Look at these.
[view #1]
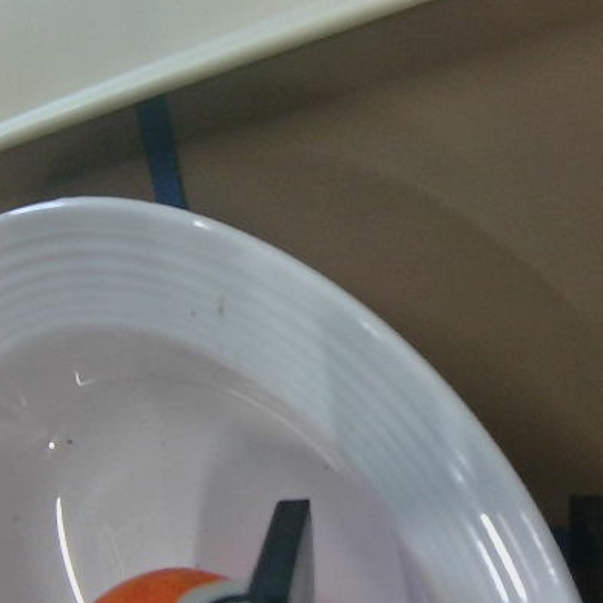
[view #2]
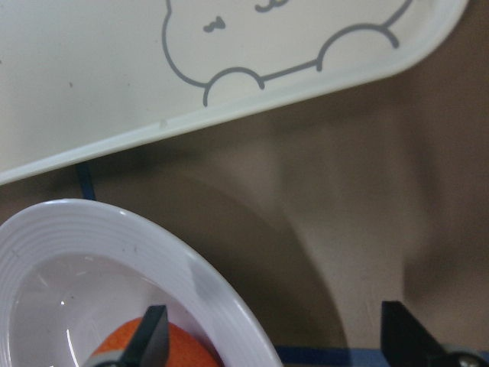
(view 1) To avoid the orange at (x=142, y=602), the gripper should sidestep right.
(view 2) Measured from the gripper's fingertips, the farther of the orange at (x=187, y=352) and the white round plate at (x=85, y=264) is the white round plate.
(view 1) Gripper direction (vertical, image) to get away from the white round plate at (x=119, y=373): down.
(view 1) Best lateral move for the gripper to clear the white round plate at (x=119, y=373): right.
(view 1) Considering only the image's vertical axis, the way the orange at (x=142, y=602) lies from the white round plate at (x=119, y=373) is down.
